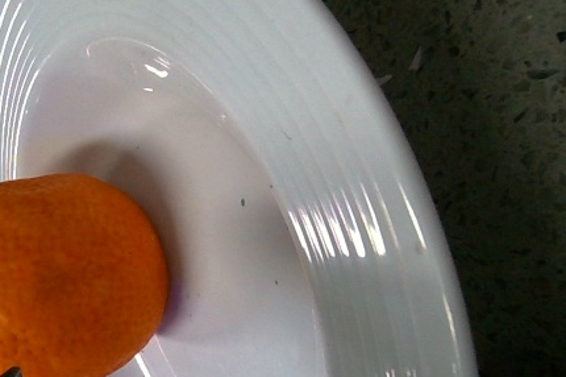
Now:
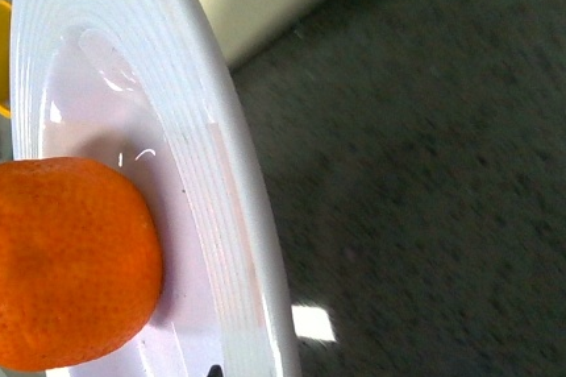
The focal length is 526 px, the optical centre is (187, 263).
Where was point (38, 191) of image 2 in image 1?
moved
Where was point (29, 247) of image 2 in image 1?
moved
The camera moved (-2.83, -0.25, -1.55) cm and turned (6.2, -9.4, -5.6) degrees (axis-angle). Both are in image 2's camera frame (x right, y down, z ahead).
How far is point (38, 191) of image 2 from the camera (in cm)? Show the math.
Match in image 1: it moved, so can't triangulate
Estimated depth: about 14.4 cm
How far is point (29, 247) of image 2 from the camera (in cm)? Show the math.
Match in image 1: it moved, so can't triangulate
Estimated depth: about 13.4 cm
